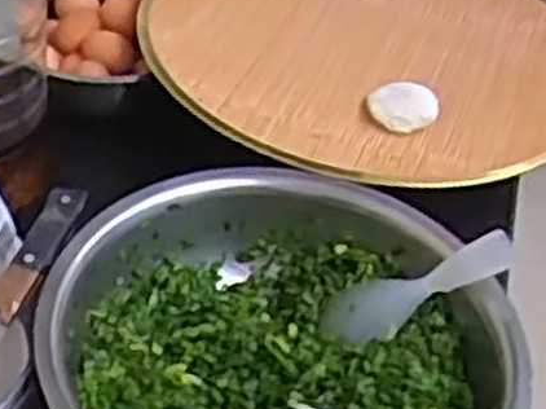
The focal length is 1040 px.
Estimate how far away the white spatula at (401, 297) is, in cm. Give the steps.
Edges: (321, 331), (513, 256)
Physical span ≈ 16.3 cm
Span in pixels = √((513 − 321)² + (331 − 256)²) = 206 px
Distance = focal length × physical span / span in pixels = 1040 × 16.3 / 206 = 82.3 cm
